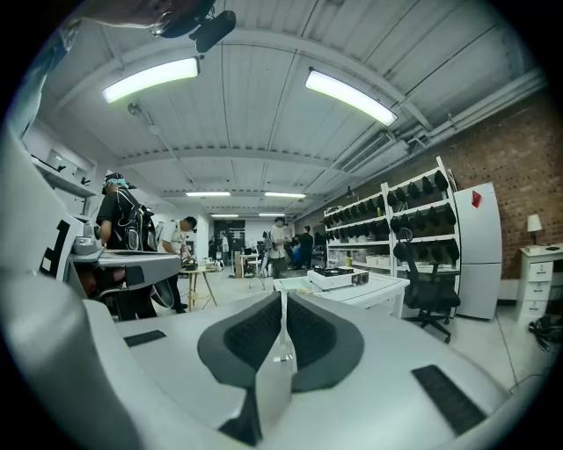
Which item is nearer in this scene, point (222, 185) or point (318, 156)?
point (318, 156)

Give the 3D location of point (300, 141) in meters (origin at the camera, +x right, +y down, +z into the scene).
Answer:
(0.322, -1.631, 2.269)

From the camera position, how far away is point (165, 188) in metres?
3.49

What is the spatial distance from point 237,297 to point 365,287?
8.956 feet

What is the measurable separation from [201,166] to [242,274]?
3.57m

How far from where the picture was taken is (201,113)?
4.683 feet

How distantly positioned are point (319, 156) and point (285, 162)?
83.3 centimetres

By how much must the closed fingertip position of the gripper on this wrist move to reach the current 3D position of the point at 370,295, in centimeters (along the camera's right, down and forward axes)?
(47.4, 32.1, 47.9)

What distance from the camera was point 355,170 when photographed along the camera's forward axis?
270.3 centimetres

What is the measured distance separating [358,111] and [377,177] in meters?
1.78

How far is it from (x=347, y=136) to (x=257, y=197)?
336.2 centimetres

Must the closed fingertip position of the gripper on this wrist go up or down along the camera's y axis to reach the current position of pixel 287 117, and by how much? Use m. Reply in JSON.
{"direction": "up", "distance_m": 1.747}

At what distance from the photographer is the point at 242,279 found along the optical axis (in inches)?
159.17

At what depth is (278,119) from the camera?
5.764 ft

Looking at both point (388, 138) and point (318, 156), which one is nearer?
point (388, 138)

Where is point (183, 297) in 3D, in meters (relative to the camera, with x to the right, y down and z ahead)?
(-2.206, 1.579, 2.292)

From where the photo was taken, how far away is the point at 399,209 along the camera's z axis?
6.631ft

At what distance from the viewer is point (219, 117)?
1575 millimetres

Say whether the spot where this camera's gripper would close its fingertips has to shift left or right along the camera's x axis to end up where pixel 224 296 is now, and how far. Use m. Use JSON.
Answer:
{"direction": "left", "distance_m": 1.315}

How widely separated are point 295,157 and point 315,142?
535 millimetres

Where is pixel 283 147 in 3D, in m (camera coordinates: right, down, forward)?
(0.002, -1.595, 2.441)

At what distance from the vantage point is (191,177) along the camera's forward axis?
3075 millimetres

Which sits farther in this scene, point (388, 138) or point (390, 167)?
point (390, 167)

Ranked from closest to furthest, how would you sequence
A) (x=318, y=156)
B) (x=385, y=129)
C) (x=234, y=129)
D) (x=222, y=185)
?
1. (x=385, y=129)
2. (x=234, y=129)
3. (x=318, y=156)
4. (x=222, y=185)

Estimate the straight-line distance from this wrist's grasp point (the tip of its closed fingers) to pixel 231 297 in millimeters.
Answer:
3150

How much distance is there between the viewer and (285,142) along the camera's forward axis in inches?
91.21

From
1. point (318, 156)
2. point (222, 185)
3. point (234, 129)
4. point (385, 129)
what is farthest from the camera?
point (222, 185)
